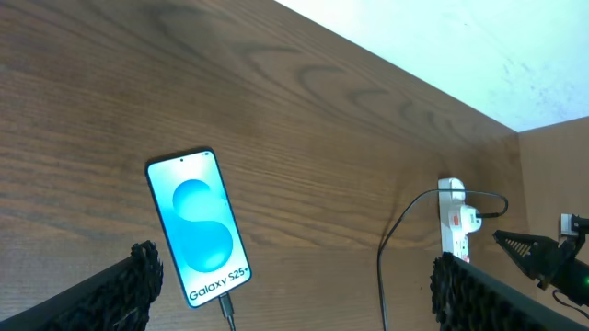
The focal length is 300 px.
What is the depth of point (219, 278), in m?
0.322
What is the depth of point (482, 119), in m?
0.769
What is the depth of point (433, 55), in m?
0.548
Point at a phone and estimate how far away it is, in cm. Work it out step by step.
Location: (190, 199)
Edge pixels: (176, 152), (220, 294)
Size in the image = sqrt((220 - 176)^2 + (294 - 152)^2) = 149 px
True size ≈ 16.0 cm
Distance from the camera = focal length * true size / size in the image = 300 * 16.0 / 149 = 32.2 cm
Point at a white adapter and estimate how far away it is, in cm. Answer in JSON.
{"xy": [461, 222], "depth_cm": 53.6}
